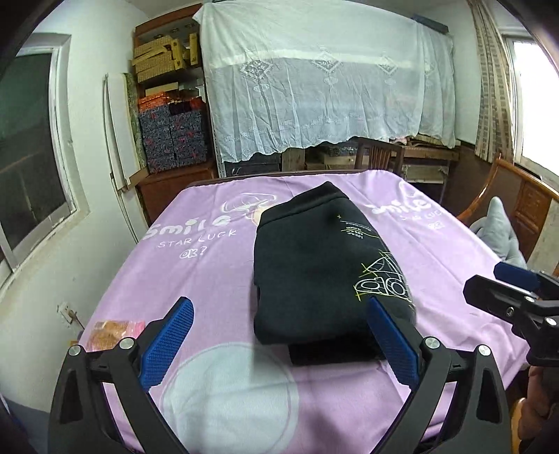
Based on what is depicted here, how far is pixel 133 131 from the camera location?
1.145 m

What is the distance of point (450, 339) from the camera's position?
0.748 ft

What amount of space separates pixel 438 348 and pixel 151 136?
1.744m

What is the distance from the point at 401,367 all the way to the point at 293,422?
186 millimetres

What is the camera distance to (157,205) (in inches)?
54.88

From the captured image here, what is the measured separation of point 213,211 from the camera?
0.616 m

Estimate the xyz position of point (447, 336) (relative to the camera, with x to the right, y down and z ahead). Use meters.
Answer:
(0.260, 0.154, 0.235)

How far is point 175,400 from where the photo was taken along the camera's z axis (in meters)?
0.187

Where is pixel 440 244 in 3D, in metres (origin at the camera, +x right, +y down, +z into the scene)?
(0.383, 0.016, 0.411)

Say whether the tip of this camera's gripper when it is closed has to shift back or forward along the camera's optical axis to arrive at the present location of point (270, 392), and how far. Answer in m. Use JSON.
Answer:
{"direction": "forward", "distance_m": 0.074}

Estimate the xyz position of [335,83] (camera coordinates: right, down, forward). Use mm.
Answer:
(336, -939, 1031)

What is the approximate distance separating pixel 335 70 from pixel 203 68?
796 millimetres

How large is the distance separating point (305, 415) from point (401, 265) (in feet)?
1.083

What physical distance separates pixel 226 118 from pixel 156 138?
60.5cm

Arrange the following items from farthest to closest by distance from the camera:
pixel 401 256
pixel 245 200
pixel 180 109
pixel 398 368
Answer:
pixel 180 109
pixel 245 200
pixel 401 256
pixel 398 368

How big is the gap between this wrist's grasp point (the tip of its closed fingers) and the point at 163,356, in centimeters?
7.8

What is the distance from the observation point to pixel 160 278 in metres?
0.382

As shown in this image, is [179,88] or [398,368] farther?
[179,88]

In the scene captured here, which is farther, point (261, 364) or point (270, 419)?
point (261, 364)

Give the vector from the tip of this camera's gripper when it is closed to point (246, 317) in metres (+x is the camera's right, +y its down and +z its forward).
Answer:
(-0.050, 0.083, 0.172)

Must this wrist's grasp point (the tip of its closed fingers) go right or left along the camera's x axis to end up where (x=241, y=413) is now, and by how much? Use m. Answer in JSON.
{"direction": "left", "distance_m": 0.044}

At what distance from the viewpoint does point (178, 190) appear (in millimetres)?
1354

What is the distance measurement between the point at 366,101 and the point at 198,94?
49.60 inches

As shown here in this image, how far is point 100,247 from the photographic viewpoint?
0.951 m

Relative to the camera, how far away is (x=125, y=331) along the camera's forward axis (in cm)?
26.7

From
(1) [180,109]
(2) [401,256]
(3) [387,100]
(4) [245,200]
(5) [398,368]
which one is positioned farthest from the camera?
(1) [180,109]

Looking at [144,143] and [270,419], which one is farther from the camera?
[144,143]
